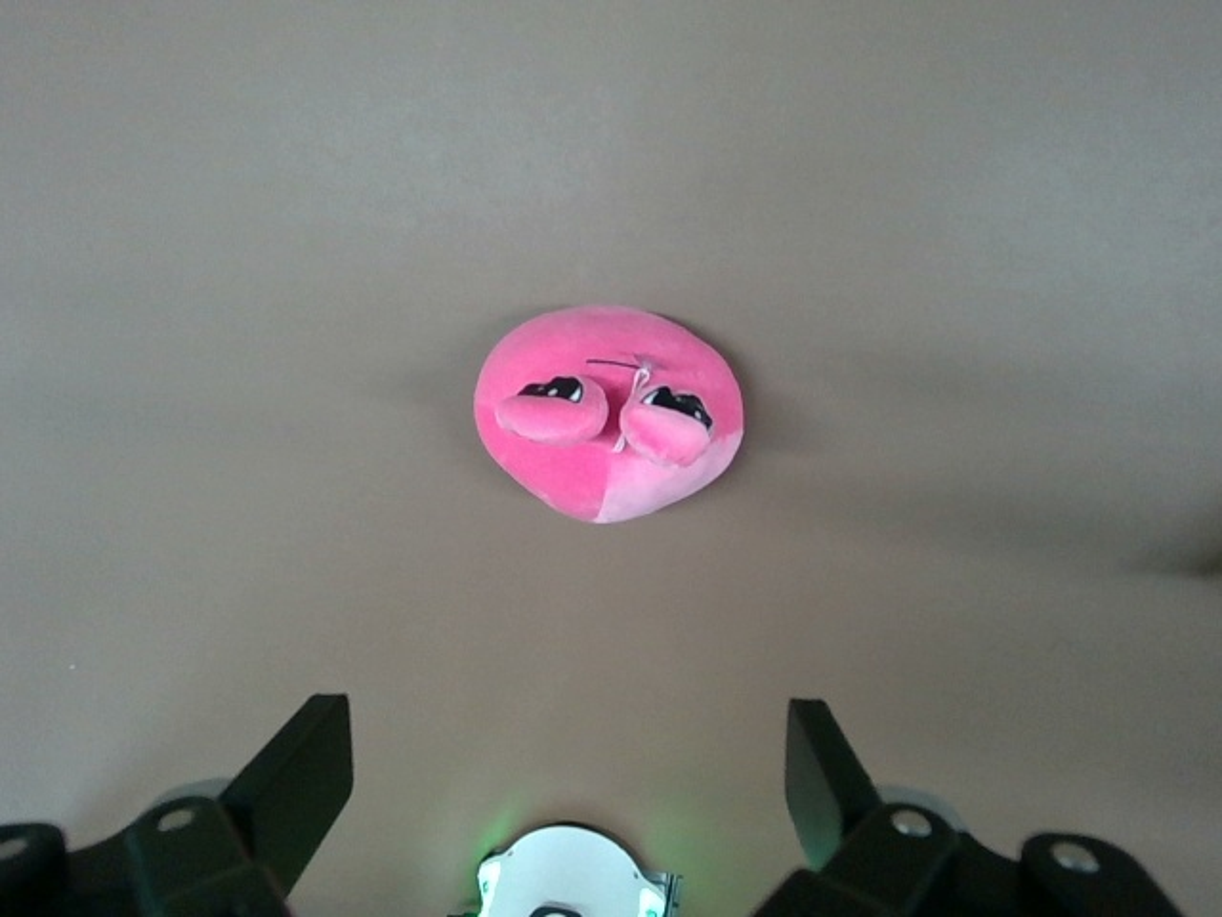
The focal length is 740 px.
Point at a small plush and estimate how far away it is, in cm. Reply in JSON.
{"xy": [608, 409], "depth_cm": 44.5}
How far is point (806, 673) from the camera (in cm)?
62.7
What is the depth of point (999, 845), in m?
0.65
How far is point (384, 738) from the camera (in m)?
0.70
